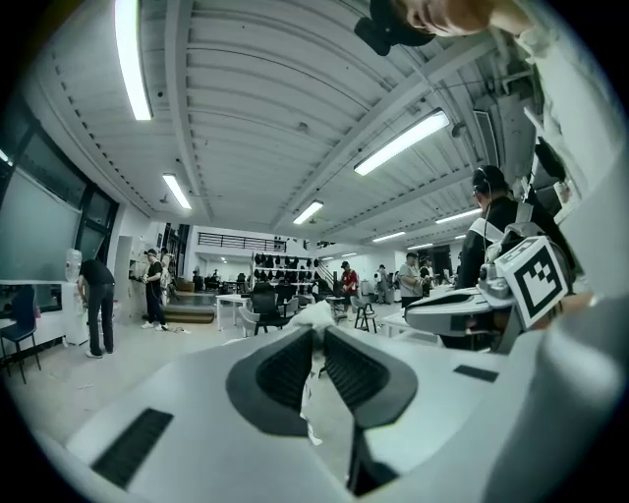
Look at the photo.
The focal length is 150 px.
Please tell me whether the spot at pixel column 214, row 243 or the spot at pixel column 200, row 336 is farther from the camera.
the spot at pixel column 214, row 243
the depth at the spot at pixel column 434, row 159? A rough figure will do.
1.6 metres
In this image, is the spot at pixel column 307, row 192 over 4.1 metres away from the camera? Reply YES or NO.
NO
